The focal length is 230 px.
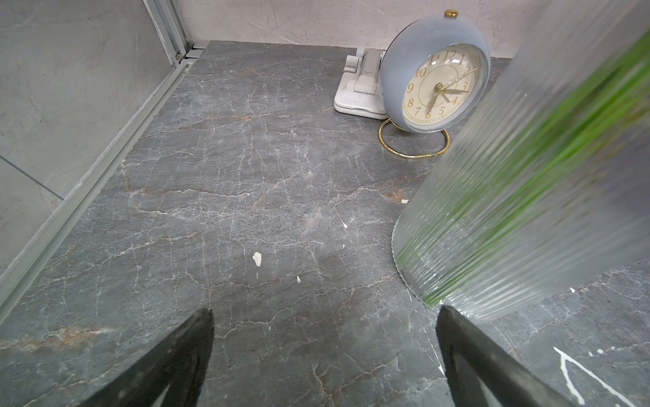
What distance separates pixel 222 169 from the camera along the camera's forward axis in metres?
0.215

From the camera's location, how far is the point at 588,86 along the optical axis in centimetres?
6.1

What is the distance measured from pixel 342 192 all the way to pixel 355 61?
18.6 centimetres

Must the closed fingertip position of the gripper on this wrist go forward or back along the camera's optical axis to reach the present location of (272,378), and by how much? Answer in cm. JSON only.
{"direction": "forward", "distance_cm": 3.4}

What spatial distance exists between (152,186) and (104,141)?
6.28 inches

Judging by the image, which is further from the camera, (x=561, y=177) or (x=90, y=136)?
(x=90, y=136)

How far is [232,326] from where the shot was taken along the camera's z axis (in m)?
0.143

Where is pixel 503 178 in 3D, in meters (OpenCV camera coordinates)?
(0.070, -0.006, 0.089)

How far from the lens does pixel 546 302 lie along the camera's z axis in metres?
0.157

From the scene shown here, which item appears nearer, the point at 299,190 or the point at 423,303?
the point at 423,303

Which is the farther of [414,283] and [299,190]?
[299,190]

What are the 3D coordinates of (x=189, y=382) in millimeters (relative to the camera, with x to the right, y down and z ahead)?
(-49, 63, 82)

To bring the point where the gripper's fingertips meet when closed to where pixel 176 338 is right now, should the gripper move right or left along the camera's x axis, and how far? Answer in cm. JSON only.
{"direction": "left", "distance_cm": 4.9}

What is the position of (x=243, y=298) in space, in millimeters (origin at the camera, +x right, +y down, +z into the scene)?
(-54, 65, 152)

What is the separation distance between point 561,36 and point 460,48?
0.134 meters

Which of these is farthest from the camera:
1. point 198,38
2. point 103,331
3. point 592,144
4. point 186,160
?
point 198,38

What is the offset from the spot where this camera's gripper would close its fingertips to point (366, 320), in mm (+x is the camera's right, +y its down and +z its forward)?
(27, 25, 52)

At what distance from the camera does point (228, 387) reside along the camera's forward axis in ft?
0.413

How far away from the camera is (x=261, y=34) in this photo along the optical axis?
384 millimetres

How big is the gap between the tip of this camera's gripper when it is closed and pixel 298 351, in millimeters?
58

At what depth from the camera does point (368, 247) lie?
0.575 feet

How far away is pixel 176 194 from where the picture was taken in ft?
0.648

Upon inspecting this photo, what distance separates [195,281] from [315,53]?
1.079ft

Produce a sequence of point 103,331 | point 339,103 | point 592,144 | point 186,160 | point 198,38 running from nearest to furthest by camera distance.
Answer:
point 592,144 < point 103,331 < point 186,160 < point 339,103 < point 198,38

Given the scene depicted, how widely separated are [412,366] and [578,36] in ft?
0.506

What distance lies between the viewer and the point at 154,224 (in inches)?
7.12

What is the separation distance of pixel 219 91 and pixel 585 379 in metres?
0.392
